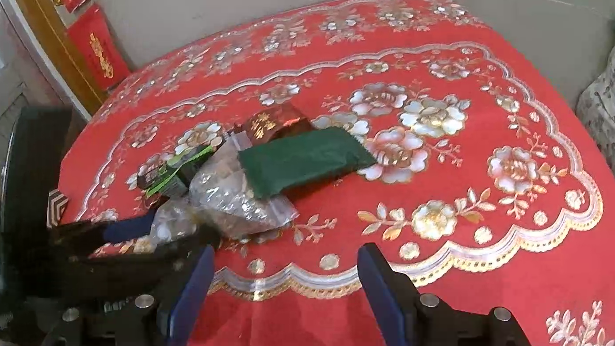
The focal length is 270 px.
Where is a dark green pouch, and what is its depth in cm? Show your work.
Position in the image: (276, 165)
Opposite edges: (245, 175), (359, 142)
Apparent span = √((359 - 245)² + (175 - 142)²) = 119 px
Real span ≈ 9.3 cm
Distance from the camera = focal length · real span / apparent span = 270 · 9.3 / 119 = 21.1 cm
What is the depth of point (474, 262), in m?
0.13
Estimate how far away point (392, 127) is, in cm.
21.6
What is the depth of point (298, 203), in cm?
20.0
